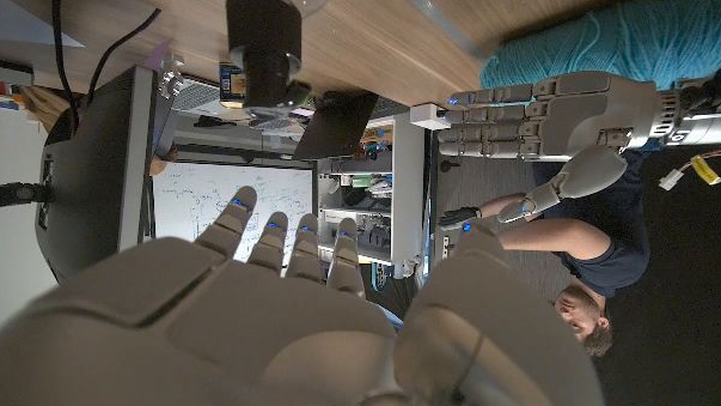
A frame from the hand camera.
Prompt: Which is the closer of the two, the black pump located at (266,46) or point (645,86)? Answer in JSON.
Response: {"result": "black pump located at (266,46)"}

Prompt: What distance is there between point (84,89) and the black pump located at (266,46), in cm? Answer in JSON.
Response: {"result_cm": 104.2}

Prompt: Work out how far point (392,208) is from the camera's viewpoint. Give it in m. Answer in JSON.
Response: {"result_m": 1.833}

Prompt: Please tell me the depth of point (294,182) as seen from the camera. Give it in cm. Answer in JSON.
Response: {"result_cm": 210.3}

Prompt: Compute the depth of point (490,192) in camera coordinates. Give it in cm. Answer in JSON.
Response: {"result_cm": 191.2}

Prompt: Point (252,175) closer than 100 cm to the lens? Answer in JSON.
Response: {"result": false}

